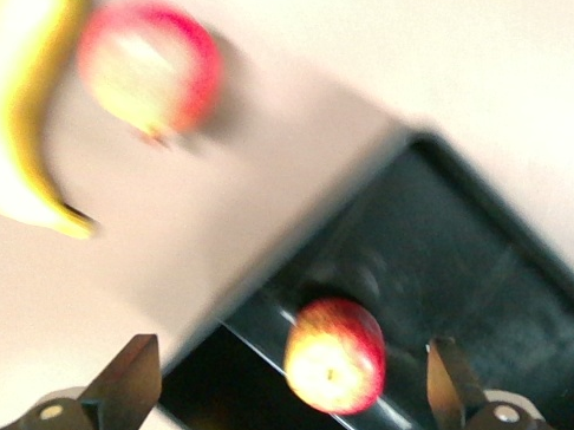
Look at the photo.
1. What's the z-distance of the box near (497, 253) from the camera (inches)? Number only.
13
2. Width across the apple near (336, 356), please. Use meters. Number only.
0.07
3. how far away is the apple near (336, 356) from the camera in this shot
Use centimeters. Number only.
29
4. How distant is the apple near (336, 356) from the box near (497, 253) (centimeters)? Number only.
14
